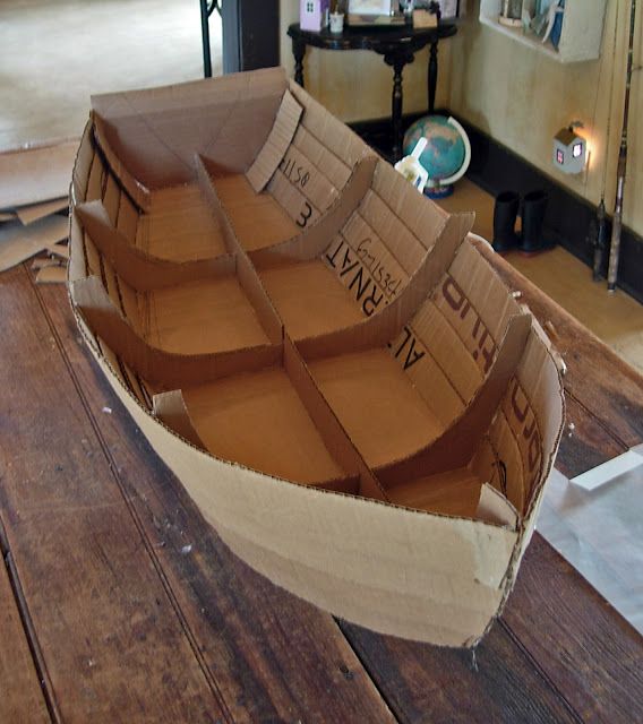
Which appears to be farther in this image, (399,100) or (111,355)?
(399,100)

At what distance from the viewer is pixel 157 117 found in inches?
90.6

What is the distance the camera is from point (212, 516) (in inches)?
44.2

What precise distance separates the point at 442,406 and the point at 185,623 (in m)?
0.57

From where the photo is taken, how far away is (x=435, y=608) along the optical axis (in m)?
0.94

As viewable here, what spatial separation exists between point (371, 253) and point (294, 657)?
0.95m

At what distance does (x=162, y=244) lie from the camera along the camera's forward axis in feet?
6.80

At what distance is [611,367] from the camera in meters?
1.42

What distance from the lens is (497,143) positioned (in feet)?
12.9

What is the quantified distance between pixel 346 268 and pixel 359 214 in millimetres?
117

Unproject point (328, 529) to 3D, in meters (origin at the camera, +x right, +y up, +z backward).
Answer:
(0.01, -0.17, -0.92)

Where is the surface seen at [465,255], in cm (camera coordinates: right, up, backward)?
(23, 17, -147)

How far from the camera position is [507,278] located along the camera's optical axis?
1688mm

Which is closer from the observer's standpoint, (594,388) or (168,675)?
(168,675)

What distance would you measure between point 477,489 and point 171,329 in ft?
2.34

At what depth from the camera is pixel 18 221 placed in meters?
2.00

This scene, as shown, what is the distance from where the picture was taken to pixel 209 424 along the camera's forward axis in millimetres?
1427

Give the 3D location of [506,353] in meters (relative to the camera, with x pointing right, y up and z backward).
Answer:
(0.25, 0.01, -1.23)

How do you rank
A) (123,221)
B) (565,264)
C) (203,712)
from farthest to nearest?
1. (565,264)
2. (123,221)
3. (203,712)

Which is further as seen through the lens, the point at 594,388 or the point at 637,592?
the point at 594,388

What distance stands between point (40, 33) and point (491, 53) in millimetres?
3289

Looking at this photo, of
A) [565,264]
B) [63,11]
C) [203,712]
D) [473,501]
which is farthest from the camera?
[63,11]

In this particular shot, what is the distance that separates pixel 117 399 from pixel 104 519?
0.28 metres
